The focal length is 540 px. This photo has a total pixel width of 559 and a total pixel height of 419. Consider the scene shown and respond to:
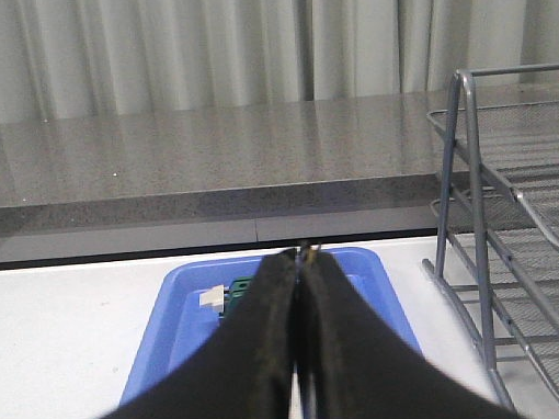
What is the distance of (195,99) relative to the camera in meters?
1.301

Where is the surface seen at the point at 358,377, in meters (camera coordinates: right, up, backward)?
(0.010, -0.022, -0.072)

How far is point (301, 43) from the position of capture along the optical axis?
1.240 m

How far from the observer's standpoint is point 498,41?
1227mm

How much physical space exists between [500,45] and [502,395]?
3.269 ft

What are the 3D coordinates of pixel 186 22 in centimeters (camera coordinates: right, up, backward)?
(-21.5, 43.3, -122.4)

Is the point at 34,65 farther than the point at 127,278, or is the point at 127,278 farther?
the point at 34,65

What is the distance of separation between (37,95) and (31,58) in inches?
3.61

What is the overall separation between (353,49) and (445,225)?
748 mm

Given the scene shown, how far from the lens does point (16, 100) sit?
4.327 ft

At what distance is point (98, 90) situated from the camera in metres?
1.330

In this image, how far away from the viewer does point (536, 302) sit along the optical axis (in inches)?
15.13

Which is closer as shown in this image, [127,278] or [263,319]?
[263,319]

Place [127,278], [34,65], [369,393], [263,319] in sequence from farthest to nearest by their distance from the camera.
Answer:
[34,65], [127,278], [263,319], [369,393]

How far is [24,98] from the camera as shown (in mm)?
1327

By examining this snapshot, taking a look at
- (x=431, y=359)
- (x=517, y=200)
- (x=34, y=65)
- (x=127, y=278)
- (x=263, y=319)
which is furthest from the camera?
(x=34, y=65)

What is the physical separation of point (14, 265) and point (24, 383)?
0.293 meters

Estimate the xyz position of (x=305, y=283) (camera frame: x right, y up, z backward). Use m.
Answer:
(0.005, -0.015, -0.110)

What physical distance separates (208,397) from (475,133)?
429 mm

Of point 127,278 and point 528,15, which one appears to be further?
point 528,15

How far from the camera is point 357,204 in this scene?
0.759 metres

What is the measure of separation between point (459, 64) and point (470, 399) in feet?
4.389

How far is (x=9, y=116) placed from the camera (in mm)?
1326
